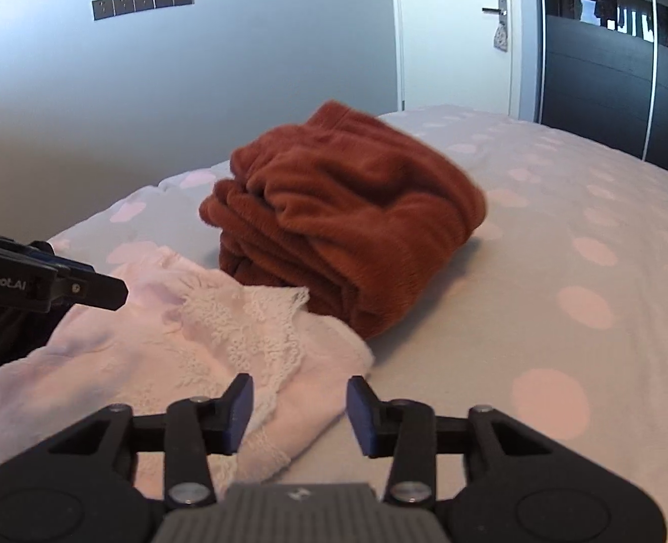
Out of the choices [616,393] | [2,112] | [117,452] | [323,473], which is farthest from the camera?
[2,112]

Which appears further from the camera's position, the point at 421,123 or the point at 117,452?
the point at 421,123

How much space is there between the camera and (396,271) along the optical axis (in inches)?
10.27

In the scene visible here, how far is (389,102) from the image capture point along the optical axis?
241.3 centimetres

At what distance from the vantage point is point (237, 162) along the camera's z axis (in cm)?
34.0

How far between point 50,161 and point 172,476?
1.47 metres

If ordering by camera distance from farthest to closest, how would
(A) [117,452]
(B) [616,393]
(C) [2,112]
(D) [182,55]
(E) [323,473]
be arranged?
(D) [182,55] → (C) [2,112] → (B) [616,393] → (E) [323,473] → (A) [117,452]

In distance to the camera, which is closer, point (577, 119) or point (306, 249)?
point (306, 249)

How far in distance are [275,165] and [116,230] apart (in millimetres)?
360

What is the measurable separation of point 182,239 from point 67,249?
216mm

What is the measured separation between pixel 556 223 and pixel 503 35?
1943 mm

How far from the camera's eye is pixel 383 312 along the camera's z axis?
260 millimetres

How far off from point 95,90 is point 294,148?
126.3cm

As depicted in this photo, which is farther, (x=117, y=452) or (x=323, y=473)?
(x=323, y=473)

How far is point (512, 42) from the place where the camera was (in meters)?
1.73

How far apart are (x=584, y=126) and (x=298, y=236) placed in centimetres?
223.4

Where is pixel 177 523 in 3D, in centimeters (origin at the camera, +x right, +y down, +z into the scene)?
(-2.3, 3.7, 4.3)

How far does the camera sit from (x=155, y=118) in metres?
1.31

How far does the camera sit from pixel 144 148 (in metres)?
1.32

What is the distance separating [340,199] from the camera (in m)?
0.29

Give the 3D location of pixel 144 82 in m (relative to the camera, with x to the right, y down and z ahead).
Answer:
(-0.720, -0.757, 1.212)

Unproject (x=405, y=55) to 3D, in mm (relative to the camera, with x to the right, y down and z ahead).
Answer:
(515, -1488, 2262)

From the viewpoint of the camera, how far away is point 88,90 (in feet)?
3.47
